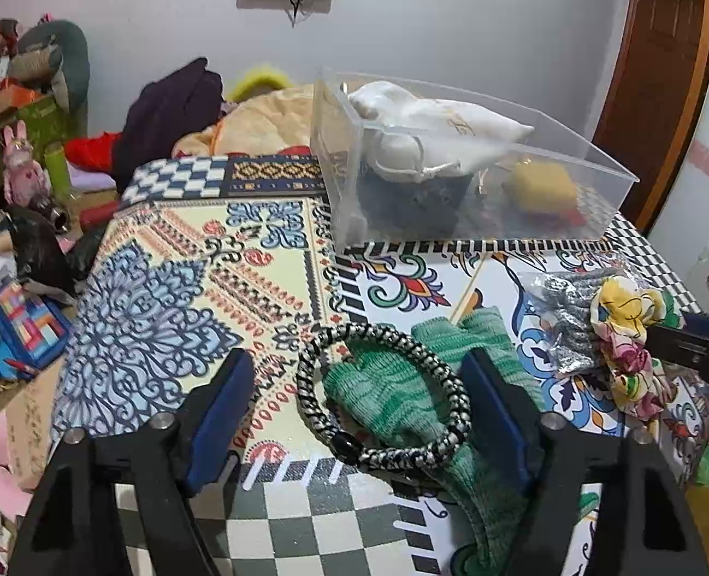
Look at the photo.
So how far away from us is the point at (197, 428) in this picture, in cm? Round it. 7
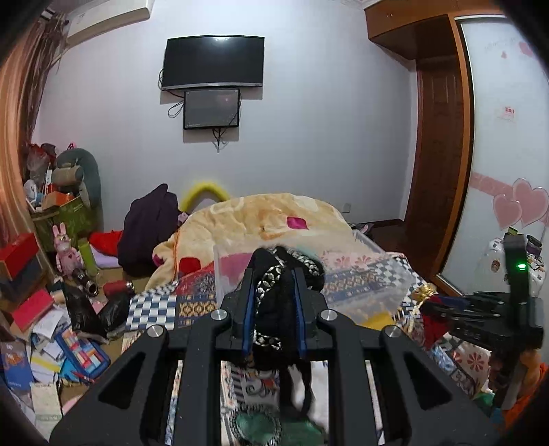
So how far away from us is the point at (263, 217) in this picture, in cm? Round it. 85
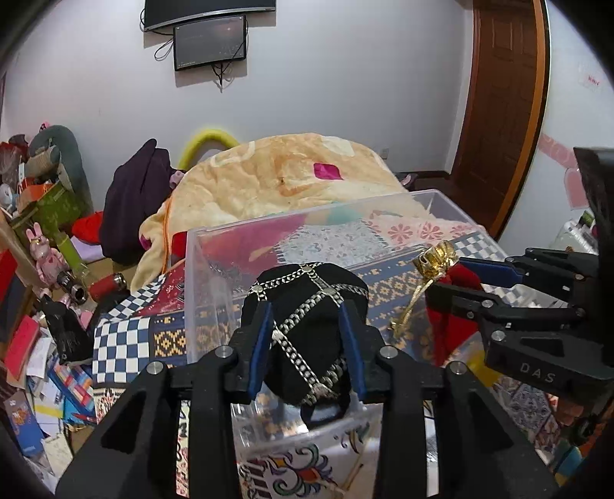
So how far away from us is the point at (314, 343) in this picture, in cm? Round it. 14
